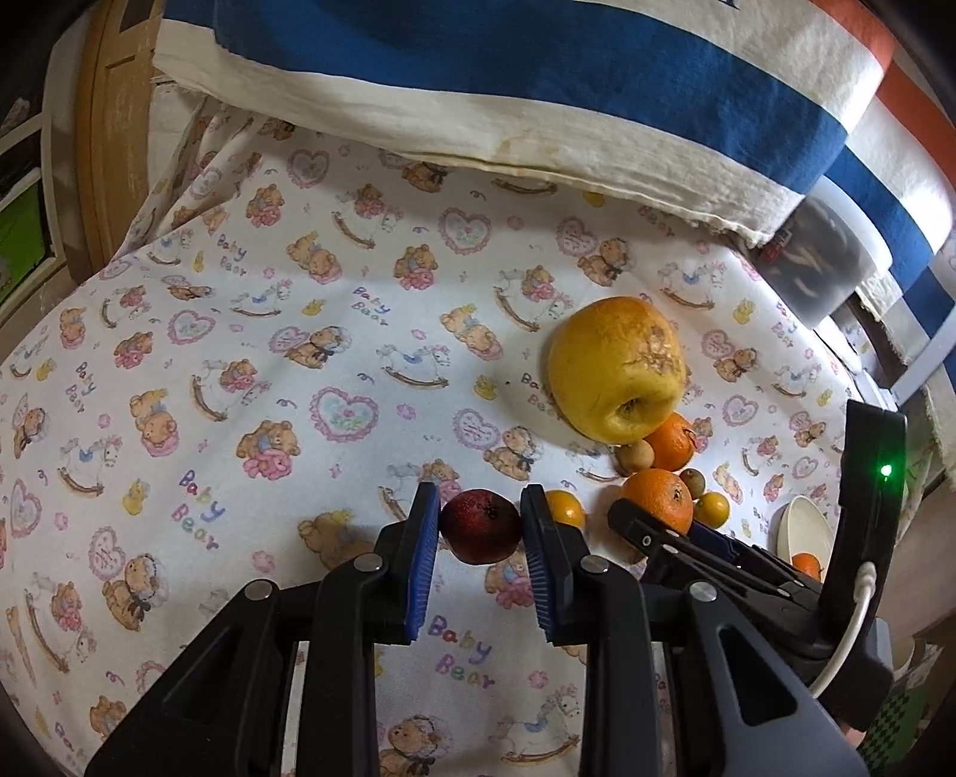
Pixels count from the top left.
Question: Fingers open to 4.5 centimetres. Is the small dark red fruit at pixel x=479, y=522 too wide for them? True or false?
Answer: False.

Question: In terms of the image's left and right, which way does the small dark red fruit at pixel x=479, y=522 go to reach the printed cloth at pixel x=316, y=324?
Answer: Left.

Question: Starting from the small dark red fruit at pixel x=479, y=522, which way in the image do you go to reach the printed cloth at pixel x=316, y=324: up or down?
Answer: Up.

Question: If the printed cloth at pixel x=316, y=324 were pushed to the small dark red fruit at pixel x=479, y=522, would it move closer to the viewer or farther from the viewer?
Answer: Closer.

